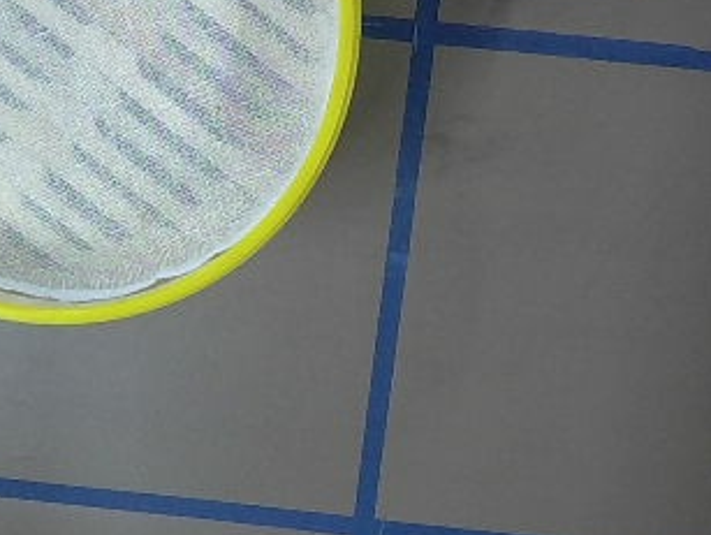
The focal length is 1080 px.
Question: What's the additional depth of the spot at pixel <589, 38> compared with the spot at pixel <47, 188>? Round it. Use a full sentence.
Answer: Compared with the spot at pixel <47, 188>, the spot at pixel <589, 38> is farther from the lens by 0.07 m.

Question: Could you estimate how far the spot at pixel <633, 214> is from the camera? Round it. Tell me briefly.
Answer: The depth of the spot at pixel <633, 214> is 0.49 m.

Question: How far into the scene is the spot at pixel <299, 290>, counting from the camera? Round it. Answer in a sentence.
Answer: The camera's distance to the spot at pixel <299, 290> comes out to 0.50 m.

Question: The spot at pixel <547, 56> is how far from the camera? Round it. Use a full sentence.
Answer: The distance from the camera to the spot at pixel <547, 56> is 0.48 m.

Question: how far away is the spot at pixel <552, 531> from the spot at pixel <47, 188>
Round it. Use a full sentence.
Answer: The vector from the spot at pixel <47, 188> to the spot at pixel <552, 531> has a length of 0.29 m.

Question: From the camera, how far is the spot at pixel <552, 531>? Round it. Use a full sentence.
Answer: The photo places the spot at pixel <552, 531> at a depth of 0.53 m.

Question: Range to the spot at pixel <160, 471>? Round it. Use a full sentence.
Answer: The spot at pixel <160, 471> appears at a camera distance of 0.52 m.

